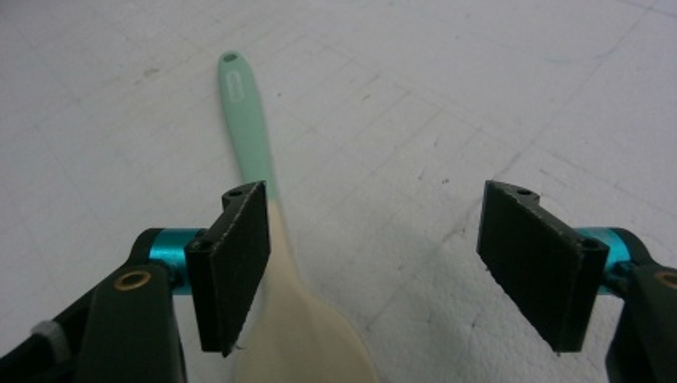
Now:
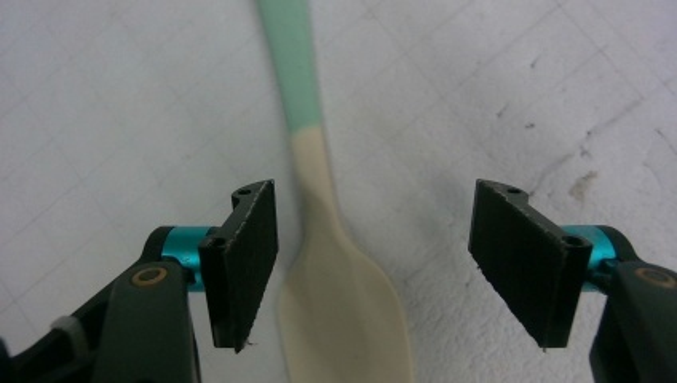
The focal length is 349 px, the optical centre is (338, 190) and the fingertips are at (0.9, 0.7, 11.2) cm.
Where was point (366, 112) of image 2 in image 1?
[314, 190]
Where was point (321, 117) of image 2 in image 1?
[278, 197]
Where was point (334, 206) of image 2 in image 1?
[291, 265]
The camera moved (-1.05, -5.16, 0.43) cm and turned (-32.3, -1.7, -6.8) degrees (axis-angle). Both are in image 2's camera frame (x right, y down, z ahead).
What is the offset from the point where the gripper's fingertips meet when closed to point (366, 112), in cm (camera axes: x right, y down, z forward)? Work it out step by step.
In image 1: (314, 190)
Lens distortion: small
Without the rotation = (314, 190) rotated by (32.3, 1.7, 6.8) degrees = (335, -33)
Disparity in y = -33 - 112 = -145 px
Pixels from centre = -33 - 190 = -223 px
Depth = (focal length * move down - pixels from centre * move ahead) / disparity = (349 * (-5.16) - (-223) * 0.43) / (-145) = (-1800.84 - (-95.89)) / (-145) = -1704.95 / (-145) = 11.8 cm
Right of the camera = (x - centre x) * depth / focal length = (366 - 338) * 11.8 / 349 = 0.9 cm
Down from the camera = (y - centre y) * depth / focal length = (112 - 190) * 11.8 / 349 = -2.6 cm
Offset = (right, down, depth) - fingertips = (0.9, -2.6, 11.8) - (0.9, 0.7, 11.2) = (0.0, -3.3, 0.6) cm
Between the fingers? no
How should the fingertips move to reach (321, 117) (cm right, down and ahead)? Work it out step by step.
In image 1: (278, 197)
Lens distortion: small
Without the rotation = (278, 197) rotated by (32.3, 1.7, 6.8) degrees = (292, -28)
Disparity in y = -28 - 117 = -145 px
Pixels from centre = -28 - 190 = -218 px
Depth = (focal length * move down - pixels from centre * move ahead) / disparity = (349 * (-5.16) - (-218) * 0.43) / (-145) = (-1800.84 - (-93.74)) / (-145) = -1707.1 / (-145) = 11.8 cm
Right of the camera = (x - centre x) * depth / focal length = (321 - 338) * 11.8 / 349 = -0.6 cm
Down from the camera = (y - centre y) * depth / focal length = (117 - 190) * 11.8 / 349 = -2.5 cm
Offset = (right, down, depth) - fingertips = (-0.6, -2.5, 11.8) - (0.9, 0.7, 11.2) = (-1.5, -3.2, 0.6) cm
Between the fingers? no
